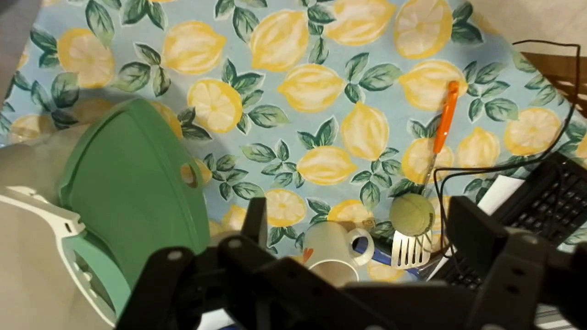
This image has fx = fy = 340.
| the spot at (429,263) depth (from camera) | 0.570m |
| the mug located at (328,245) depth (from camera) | 0.505m |
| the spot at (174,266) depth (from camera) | 0.102m |
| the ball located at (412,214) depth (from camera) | 0.486m |
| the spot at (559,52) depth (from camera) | 1.128m |
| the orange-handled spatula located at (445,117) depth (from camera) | 0.469m |
